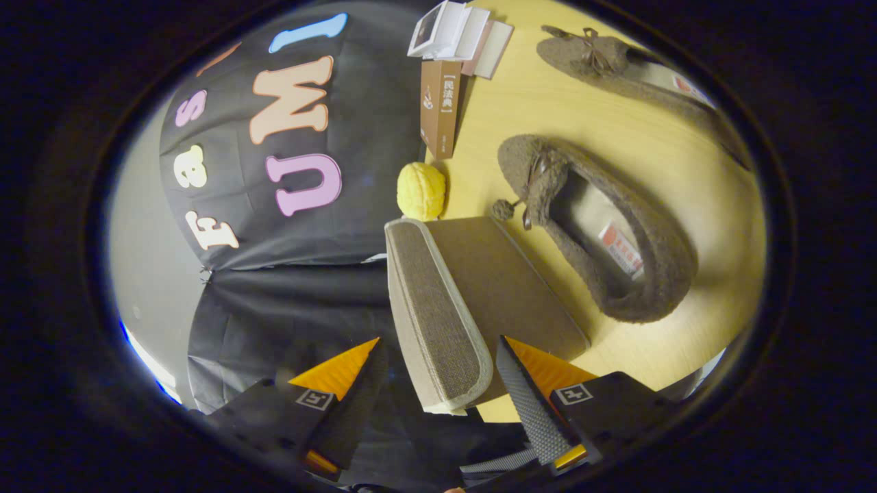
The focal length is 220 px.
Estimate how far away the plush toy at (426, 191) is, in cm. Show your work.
True span ≈ 12.0 cm
Opposite edges: (397, 190), (445, 192)
Apparent span = √((445 − 397)² + (192 − 190)²) = 48 px
Distance from the camera = focal length × true span ÷ apparent span = 220 × 12.0 ÷ 48 = 55.0 cm
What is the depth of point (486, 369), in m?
0.16
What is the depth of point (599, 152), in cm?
16.0
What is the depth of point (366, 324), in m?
0.82
